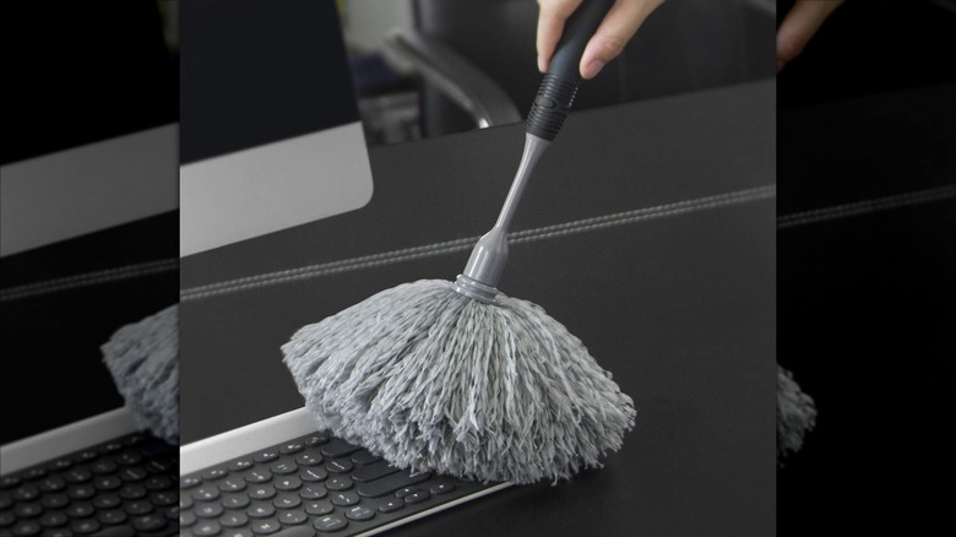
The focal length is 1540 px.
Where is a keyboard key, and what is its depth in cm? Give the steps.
Location: (391, 483)
Endpoints: (358, 492), (430, 473)
Span in the image = √((430 - 358)² + (492 - 473)²) = 74 px
True span ≈ 4.6 cm
Distance = focal length · true span / span in the image = 1540 · 4.6 / 74 = 95.7 cm
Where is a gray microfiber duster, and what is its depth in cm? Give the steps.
Location: (459, 385)
Endpoints: (282, 348), (633, 422)
Span in the image = √((633 - 282)² + (422 - 348)²) = 359 px
True span ≈ 22.2 cm
Distance = focal length · true span / span in the image = 1540 · 22.2 / 359 = 95.2 cm
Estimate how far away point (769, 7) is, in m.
1.111
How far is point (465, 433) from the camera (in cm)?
93.6
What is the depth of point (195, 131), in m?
0.956
